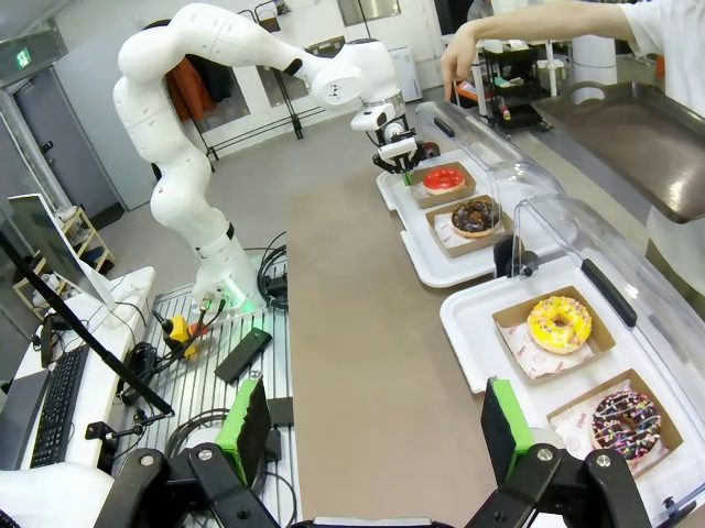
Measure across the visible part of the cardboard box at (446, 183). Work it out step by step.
Actual size ≈ 14.6 cm
Opposite edges: (412, 191), (472, 177)
Apparent size = √((472 − 412)² + (191 − 177)²) = 62 px
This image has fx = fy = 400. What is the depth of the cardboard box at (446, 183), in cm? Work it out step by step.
Depth = focal length × actual size / apparent size = 400 × 14.6 / 62 = 94.2 cm
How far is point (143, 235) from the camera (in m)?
3.324
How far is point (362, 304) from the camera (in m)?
0.707
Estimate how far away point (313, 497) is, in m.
0.464
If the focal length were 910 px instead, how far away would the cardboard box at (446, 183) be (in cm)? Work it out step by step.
Depth = focal length × actual size / apparent size = 910 × 14.6 / 62 = 214.3 cm
